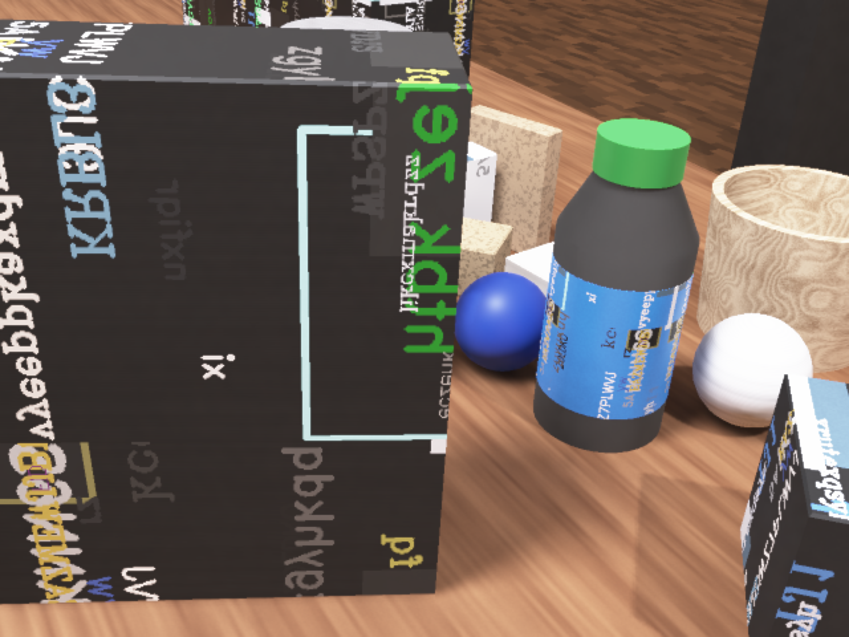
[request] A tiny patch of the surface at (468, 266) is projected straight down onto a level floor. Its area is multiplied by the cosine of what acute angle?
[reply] 90°.
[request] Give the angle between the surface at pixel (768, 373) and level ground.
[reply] 61°.
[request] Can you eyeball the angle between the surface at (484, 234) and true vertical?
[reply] 90°.
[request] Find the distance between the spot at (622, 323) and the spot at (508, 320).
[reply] 0.057 m.
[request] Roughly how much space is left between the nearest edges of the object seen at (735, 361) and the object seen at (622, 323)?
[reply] 0.010 m.
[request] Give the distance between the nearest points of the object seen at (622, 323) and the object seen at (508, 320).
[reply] 0.004 m.
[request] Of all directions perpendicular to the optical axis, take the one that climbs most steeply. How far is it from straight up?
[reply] 30°.
